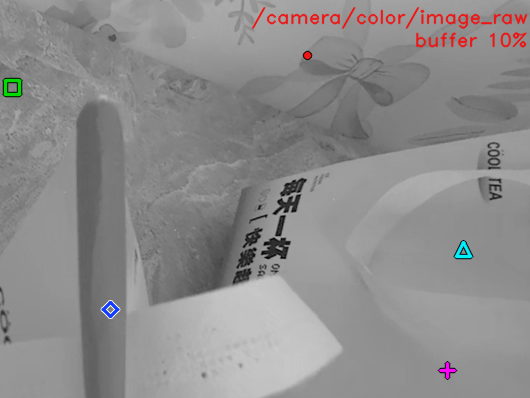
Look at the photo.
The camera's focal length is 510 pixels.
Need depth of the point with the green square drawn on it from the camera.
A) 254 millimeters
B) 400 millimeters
B
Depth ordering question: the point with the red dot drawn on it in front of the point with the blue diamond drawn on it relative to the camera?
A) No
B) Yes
A
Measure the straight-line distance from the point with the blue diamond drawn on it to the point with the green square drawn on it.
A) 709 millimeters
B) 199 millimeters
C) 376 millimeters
C
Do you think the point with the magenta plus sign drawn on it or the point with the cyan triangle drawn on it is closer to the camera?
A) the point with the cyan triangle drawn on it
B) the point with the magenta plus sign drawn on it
B
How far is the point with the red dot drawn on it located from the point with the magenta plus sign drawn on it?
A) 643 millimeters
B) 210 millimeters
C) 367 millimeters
C
